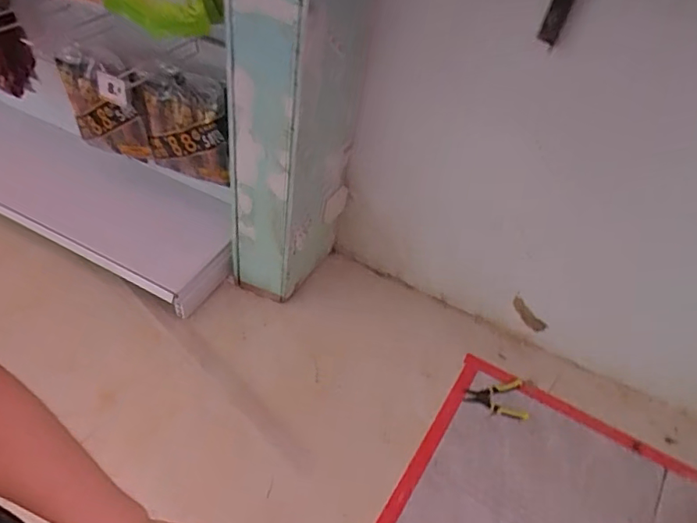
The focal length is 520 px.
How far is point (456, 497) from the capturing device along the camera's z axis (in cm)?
120.8

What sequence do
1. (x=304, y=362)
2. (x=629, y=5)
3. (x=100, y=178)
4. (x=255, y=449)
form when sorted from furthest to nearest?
1. (x=100, y=178)
2. (x=304, y=362)
3. (x=255, y=449)
4. (x=629, y=5)

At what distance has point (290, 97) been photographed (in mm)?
1066

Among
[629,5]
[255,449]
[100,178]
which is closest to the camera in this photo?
[629,5]

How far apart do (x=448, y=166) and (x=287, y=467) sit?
32.62 inches

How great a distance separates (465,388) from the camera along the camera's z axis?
137.4cm

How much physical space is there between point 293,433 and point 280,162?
65.2 cm

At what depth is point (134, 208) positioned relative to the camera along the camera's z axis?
1.919 m

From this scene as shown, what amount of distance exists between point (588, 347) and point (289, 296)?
2.674ft

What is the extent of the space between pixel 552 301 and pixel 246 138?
0.906m

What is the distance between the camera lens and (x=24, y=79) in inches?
52.71

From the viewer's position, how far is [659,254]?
130.3 centimetres

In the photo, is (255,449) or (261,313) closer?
(255,449)

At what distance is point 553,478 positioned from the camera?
49.35 inches

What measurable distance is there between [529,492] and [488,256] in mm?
607

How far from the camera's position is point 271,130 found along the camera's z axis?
43.02 inches

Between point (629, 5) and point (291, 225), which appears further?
point (291, 225)

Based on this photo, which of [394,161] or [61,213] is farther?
[61,213]

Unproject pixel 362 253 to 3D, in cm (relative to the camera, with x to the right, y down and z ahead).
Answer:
(4.1, -2.5, 158.0)

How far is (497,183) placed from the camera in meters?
1.344

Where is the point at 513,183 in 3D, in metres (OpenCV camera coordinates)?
(0.411, -0.194, 1.332)

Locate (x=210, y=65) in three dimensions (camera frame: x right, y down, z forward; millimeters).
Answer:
(-342, -483, 1269)

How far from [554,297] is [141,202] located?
143.4 cm
